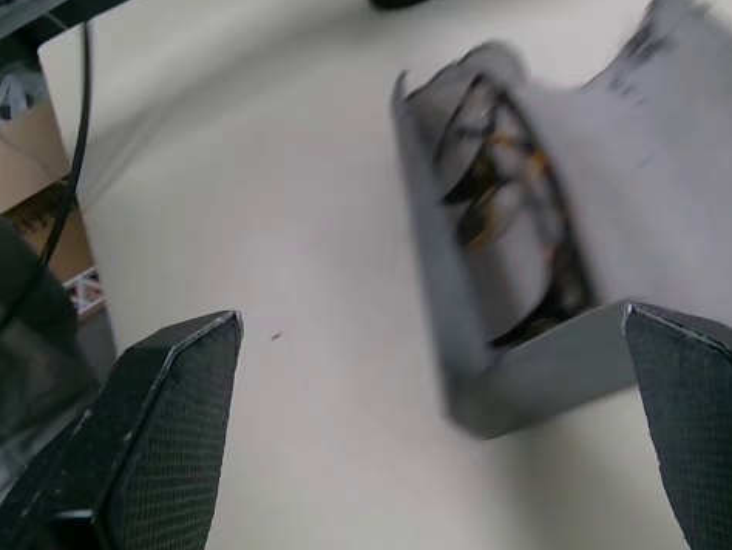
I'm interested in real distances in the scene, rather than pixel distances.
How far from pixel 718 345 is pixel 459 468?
0.313 feet

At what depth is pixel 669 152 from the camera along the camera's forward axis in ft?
0.672

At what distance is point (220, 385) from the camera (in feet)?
0.293

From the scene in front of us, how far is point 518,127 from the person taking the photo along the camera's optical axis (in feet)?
0.669

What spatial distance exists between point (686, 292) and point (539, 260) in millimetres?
42

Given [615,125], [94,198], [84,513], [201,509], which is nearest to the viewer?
[84,513]

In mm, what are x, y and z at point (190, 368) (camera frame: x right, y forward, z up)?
(-22, 77, -12)

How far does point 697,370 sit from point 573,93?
0.190 m

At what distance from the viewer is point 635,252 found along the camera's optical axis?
0.603 ft

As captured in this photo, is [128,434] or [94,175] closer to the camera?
[128,434]

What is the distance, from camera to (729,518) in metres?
0.071

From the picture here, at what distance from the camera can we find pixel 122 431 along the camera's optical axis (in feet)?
0.206

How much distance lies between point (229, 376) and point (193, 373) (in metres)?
0.017

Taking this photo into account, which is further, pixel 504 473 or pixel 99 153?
pixel 99 153

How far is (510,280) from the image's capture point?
0.169 metres

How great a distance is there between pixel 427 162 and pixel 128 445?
0.170 metres

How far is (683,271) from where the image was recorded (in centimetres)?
17.3

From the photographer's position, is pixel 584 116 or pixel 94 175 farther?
pixel 94 175

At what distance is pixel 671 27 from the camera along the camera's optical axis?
0.231 m

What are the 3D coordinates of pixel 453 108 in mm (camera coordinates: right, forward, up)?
(32, 225, 61)

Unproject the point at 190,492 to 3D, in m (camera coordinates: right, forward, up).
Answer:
(-0.021, 0.075, -0.027)

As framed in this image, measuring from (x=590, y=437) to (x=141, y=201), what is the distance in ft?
0.872

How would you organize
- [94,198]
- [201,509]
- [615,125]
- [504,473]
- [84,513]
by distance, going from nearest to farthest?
[84,513], [201,509], [504,473], [615,125], [94,198]
